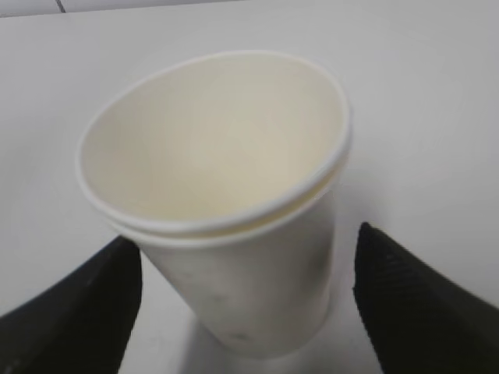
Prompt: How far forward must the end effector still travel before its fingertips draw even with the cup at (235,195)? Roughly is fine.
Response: It's 1 inch.

